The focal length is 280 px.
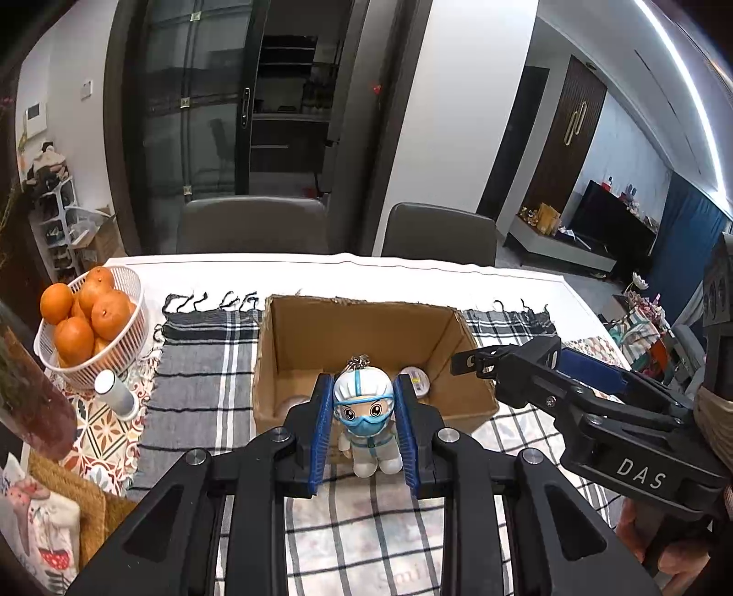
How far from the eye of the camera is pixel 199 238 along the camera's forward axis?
56.5 centimetres

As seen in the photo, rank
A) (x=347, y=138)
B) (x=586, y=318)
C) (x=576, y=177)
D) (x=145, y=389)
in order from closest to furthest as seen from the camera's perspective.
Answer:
(x=145, y=389) → (x=586, y=318) → (x=347, y=138) → (x=576, y=177)

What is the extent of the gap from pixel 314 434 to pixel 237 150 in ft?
4.91

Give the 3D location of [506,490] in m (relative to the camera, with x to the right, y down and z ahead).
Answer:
(0.041, 0.052, 0.061)

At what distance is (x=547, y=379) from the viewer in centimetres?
10.4

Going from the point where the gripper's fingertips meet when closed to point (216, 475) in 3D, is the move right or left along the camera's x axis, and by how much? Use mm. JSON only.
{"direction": "left", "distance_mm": 40}

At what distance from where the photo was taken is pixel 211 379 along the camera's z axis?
1.199 ft

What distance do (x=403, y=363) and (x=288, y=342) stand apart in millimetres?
173

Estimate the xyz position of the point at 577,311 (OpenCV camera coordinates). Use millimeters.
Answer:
(679, -2, 703)

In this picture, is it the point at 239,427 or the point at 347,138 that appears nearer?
the point at 239,427

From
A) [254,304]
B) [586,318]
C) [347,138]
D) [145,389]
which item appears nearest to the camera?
[145,389]

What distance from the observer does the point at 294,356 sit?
1.233ft

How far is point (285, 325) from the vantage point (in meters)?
0.33

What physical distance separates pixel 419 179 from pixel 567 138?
1.95 meters

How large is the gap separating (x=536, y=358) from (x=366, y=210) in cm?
151.5

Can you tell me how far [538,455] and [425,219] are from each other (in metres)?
0.73

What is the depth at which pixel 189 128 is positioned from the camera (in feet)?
3.27

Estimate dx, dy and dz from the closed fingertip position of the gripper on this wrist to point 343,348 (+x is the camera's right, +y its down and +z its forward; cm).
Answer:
(-2.6, 1.4, 24.2)

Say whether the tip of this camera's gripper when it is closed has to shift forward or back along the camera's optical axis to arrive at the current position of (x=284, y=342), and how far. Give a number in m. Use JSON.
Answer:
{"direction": "forward", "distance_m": 0.222}

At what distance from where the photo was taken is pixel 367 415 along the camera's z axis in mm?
103

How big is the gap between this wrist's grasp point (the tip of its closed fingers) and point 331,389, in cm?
2.4

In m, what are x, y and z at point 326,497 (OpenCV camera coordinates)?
(-0.044, 0.223, 0.285)

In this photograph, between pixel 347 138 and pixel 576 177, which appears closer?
pixel 347 138

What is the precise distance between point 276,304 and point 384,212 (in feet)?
4.30

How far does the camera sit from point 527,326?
593 millimetres

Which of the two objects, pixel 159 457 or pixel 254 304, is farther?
pixel 254 304

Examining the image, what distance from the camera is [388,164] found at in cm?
127.7
